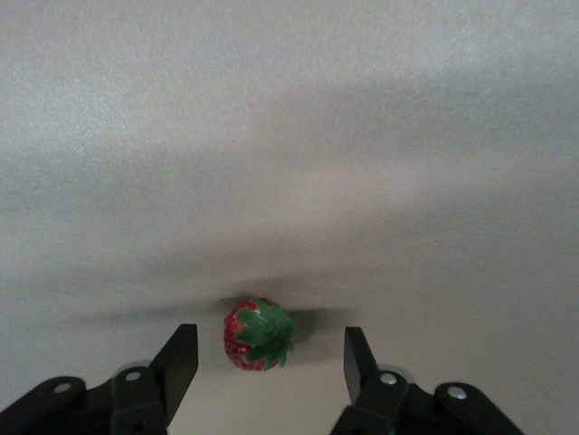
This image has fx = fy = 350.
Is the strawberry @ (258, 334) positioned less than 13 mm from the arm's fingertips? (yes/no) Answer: No.
